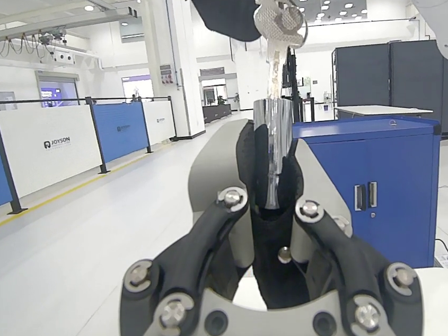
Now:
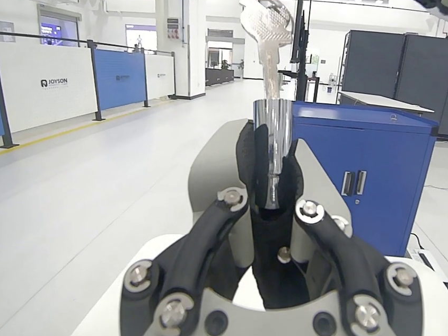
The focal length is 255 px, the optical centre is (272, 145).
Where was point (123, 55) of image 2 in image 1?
[121, 107]
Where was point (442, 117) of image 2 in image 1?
[443, 115]
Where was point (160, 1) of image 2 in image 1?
[151, 51]
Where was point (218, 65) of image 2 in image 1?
[215, 102]
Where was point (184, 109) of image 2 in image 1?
[187, 149]
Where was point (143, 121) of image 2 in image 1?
[147, 167]
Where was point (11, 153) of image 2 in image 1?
[20, 218]
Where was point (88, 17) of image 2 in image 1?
[85, 76]
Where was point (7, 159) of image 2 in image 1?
[17, 224]
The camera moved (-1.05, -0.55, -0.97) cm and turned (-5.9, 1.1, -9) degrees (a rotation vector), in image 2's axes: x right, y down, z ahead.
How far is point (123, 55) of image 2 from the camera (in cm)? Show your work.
Same point in image 1: (121, 107)
Lens distortion: too large to triangulate
Depth ~ 417.5 cm
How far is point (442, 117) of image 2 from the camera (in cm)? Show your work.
Same point in image 1: (443, 115)
Lens distortion: too large to triangulate
Depth ~ 403.3 cm
